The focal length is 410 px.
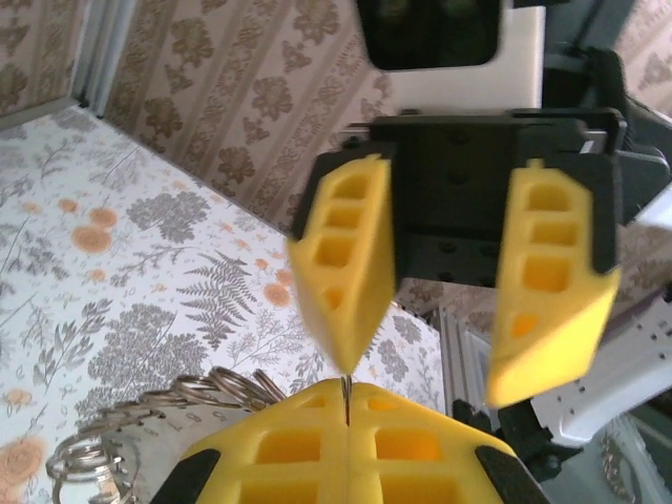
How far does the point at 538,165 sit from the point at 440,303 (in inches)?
28.23

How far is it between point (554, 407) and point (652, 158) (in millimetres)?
354

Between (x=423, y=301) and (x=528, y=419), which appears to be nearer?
(x=528, y=419)

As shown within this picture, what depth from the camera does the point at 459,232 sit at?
0.524 ft

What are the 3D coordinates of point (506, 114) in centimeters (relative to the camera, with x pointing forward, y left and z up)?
(14.4, -5.9, 4.9)

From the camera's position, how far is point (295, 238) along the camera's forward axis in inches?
4.79

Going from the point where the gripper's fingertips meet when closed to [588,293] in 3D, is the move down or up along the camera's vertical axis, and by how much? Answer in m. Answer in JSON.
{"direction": "up", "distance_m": 0.025}

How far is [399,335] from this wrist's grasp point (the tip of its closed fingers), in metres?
0.599

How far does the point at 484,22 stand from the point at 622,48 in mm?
581

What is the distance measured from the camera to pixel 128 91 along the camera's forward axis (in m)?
0.666

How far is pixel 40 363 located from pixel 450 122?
1.298 ft

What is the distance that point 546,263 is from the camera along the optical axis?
0.099 m

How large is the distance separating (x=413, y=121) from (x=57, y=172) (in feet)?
1.727

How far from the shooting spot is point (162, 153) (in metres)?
0.719

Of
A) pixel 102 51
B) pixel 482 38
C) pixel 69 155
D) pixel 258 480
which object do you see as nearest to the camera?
pixel 258 480

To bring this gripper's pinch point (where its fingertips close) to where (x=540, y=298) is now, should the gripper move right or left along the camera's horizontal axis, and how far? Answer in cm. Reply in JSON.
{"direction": "right", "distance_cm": 4.4}

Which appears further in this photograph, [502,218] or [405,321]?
[405,321]

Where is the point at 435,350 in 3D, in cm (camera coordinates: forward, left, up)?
(70.8, -16.6, -16.9)

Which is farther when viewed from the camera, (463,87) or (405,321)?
(405,321)

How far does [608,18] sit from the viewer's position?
18.2 cm

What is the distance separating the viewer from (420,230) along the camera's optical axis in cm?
16.4

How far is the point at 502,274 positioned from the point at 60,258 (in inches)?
18.53

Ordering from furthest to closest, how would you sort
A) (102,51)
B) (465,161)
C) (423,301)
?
(423,301), (102,51), (465,161)

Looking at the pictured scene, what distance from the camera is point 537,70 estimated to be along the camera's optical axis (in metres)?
0.131

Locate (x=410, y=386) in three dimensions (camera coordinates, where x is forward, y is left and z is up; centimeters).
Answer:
(60.6, -10.4, -19.9)

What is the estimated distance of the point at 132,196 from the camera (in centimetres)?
54.9

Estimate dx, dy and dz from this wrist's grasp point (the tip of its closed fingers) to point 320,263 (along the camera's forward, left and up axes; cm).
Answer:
(2.6, 0.7, 3.1)
